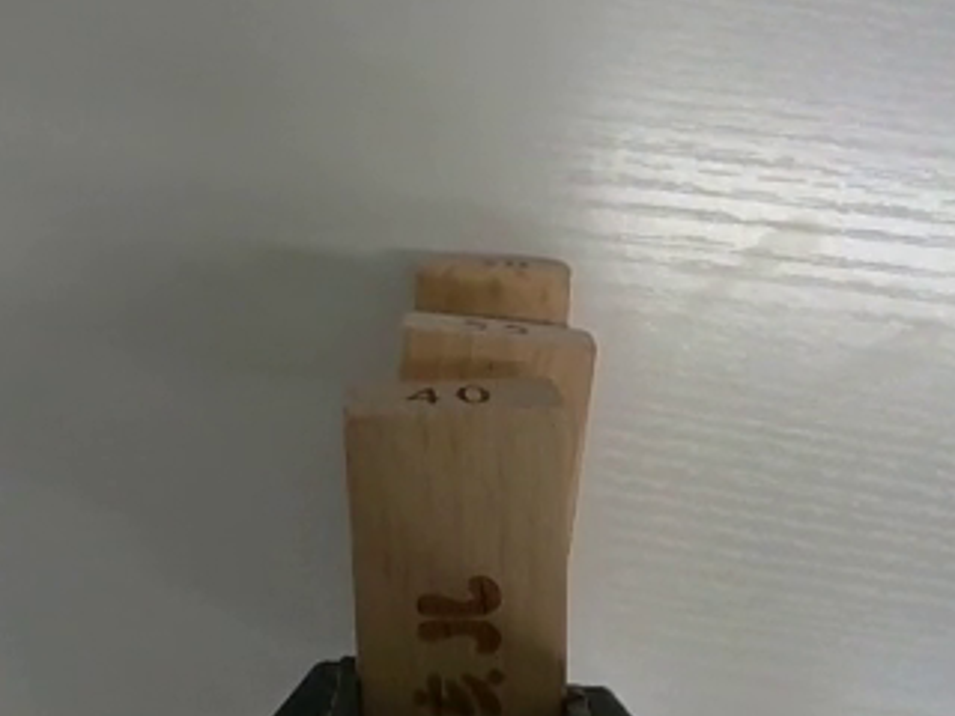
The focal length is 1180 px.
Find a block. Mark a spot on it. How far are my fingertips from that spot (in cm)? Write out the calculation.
Where the fingertips would meet: pixel (459, 701), depth ≈ 14.9 cm
Block: pixel (455, 463), depth ≈ 12.7 cm
Ahead = object depth - fingertip depth = 12.7 - 14.9 = -2.2 cm
Right of the fingertips ≈ 0.0 cm
Down from the fingertips ≈ -2.9 cm
Straight-line distance = sqrt(ahead^2 + right^2 + down^2) = sqrt((-2.2)^2 + 0.0^2 + (-2.9)^2) = 3.6 cm
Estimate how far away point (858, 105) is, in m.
0.19
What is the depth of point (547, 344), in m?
0.15
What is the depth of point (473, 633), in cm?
13.3
